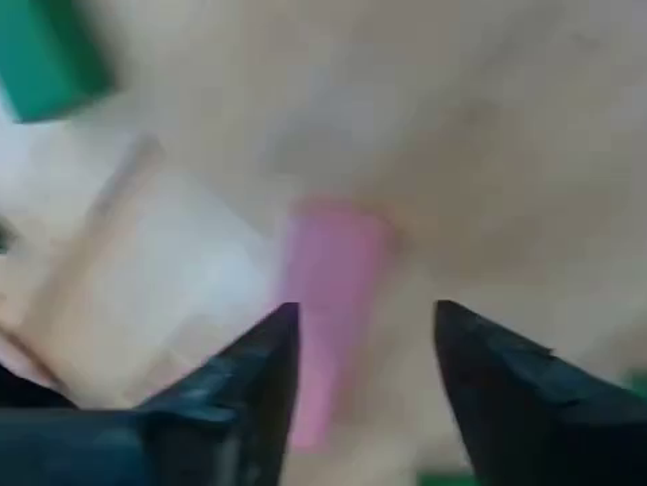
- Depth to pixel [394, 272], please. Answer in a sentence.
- Pixel [394, 272] lies at roughly 4.9 inches from the camera.
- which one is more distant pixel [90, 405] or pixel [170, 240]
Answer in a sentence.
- Depth comparison of pixel [90, 405] and pixel [170, 240]: the farther is pixel [90, 405].
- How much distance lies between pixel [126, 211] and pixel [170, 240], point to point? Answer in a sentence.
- In the real scene, pixel [126, 211] and pixel [170, 240] are separated by 0.6 inches, point to point.
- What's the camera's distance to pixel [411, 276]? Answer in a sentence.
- The camera's distance to pixel [411, 276] comes out to 4.9 inches.
